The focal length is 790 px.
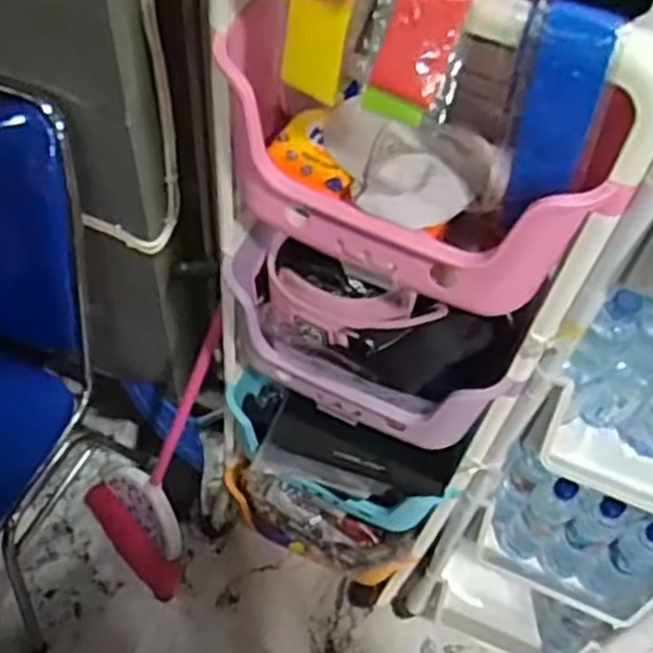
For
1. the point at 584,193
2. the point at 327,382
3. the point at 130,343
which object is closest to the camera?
the point at 584,193

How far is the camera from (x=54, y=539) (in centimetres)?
172.5

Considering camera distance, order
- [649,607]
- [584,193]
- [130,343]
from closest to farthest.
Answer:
1. [584,193]
2. [649,607]
3. [130,343]

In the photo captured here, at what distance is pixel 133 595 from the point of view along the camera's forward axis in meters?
1.656

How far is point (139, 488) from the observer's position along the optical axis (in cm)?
163.8

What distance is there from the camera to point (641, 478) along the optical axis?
41.81 inches

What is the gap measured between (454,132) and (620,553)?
0.714 meters

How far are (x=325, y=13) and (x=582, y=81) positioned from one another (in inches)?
7.89

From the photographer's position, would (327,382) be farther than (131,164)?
No

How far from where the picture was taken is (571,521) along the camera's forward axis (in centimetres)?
121.3

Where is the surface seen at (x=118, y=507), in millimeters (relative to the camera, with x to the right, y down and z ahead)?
(-485, 423, 1753)

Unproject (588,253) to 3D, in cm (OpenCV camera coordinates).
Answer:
(23.9, -6.0, 77.2)

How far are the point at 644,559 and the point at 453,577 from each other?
0.624 metres

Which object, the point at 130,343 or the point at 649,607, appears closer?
the point at 649,607

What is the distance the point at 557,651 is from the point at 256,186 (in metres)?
1.221

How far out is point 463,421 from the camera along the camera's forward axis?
40.18 inches

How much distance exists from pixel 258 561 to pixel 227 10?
1262 mm

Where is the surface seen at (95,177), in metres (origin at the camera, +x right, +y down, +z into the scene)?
(-0.380, -0.233, 1.324)

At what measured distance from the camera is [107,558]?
170.6cm

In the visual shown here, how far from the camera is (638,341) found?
100.1 cm

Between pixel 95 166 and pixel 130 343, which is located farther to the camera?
pixel 130 343

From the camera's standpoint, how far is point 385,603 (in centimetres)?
162.1

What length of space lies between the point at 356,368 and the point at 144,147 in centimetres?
51.4
